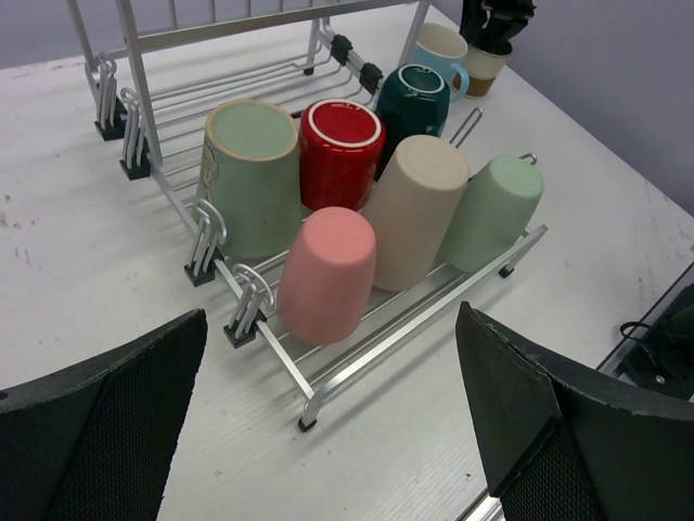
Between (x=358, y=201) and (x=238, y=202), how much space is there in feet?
0.452

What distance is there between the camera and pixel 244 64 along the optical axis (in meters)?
0.617

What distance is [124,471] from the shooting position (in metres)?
0.096

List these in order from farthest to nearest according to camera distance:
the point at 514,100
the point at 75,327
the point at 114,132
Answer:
1. the point at 514,100
2. the point at 114,132
3. the point at 75,327

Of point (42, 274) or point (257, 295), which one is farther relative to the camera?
point (42, 274)

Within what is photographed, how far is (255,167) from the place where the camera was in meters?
0.320

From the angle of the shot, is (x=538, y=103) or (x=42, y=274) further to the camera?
(x=538, y=103)

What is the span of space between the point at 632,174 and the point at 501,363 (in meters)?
0.737

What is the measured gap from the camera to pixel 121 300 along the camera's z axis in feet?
1.301

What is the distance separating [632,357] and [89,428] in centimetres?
54.2

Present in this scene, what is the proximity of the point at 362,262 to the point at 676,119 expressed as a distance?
2.191 feet

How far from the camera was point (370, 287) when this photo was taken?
1.081ft

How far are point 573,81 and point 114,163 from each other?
0.759 m

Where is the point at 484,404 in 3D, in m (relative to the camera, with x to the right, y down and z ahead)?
(0.037, 0.040, 0.121)

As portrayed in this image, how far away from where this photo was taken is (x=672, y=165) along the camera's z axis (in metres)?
0.692

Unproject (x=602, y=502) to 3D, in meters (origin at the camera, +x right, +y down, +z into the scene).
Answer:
(0.042, 0.040, 0.071)

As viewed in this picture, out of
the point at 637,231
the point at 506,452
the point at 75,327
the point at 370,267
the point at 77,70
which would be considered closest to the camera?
the point at 506,452

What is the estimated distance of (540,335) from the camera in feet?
1.565

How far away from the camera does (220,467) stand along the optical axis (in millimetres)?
341

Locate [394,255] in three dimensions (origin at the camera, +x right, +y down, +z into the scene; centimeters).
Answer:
(3.5, -0.7, 36.9)

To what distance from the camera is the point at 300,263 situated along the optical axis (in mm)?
301

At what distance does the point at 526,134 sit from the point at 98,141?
0.613m

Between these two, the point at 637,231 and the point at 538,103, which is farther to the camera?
the point at 538,103
